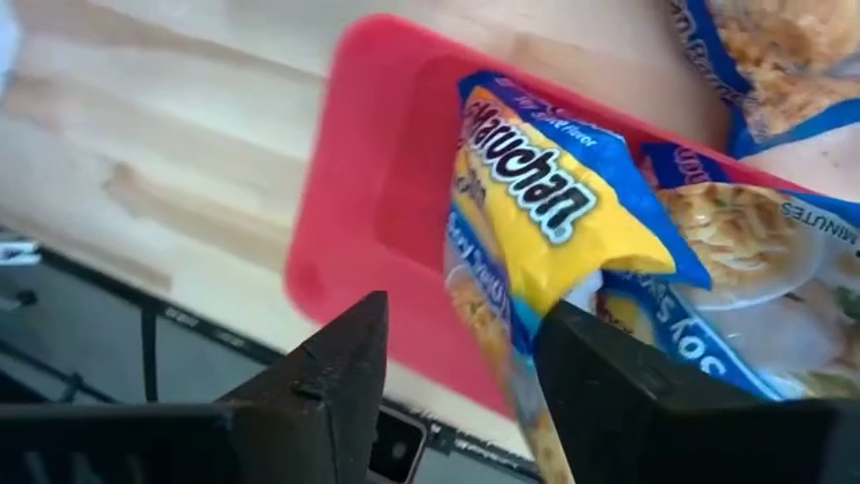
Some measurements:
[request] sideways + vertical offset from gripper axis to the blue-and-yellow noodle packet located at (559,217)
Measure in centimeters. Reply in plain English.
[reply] The planar move that aligns the end effector with the blue-and-yellow noodle packet located at (559,217) is 2.1 centimeters right and 2.5 centimeters up.
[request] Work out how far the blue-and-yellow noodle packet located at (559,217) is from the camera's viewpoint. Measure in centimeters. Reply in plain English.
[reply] Along the camera's viewing axis, the blue-and-yellow noodle packet located at (559,217) is 10.3 centimeters out.
